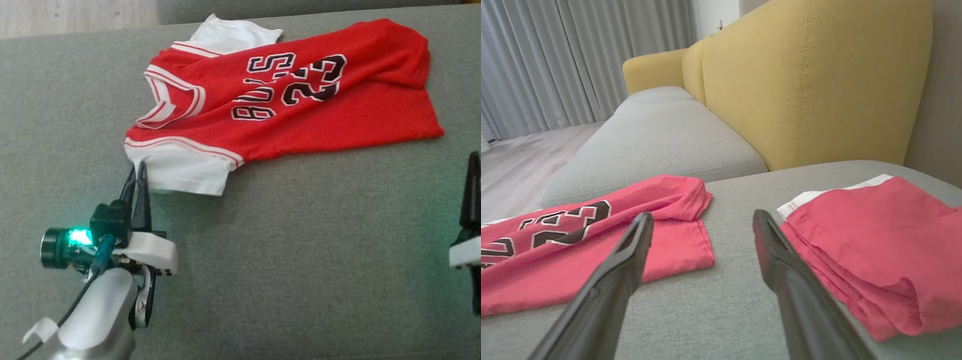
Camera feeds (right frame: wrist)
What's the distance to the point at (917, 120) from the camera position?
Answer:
58.2 centimeters.
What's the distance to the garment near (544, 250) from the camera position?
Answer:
24.3 centimeters.
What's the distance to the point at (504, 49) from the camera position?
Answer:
277.7 centimeters.
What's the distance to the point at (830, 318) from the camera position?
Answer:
6.3 centimeters.
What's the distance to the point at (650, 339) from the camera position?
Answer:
16.5 centimeters.
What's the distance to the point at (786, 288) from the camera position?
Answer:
7.5 centimeters.
